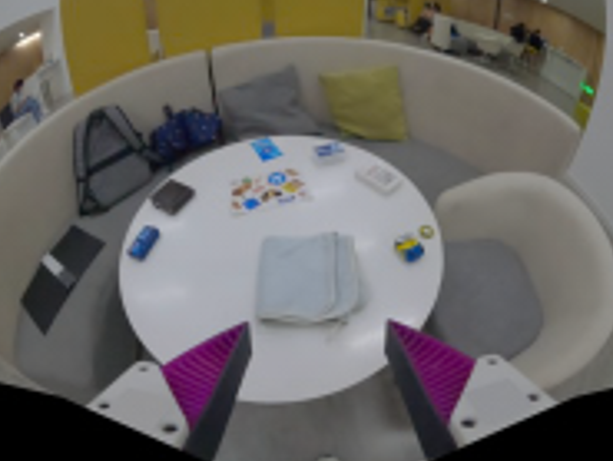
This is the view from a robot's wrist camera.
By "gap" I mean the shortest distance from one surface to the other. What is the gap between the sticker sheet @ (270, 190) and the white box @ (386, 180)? About 145 mm
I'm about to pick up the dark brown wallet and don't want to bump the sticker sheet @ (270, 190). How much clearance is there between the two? About 113 mm
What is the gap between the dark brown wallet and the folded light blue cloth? About 286 mm
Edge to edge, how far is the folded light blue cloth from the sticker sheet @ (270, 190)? About 124 mm
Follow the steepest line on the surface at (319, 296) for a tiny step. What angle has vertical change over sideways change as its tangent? About 9°
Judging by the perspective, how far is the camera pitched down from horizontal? About 48°
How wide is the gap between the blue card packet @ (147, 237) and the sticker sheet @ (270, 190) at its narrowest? About 210 mm
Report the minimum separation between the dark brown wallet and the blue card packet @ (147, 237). About 75 mm
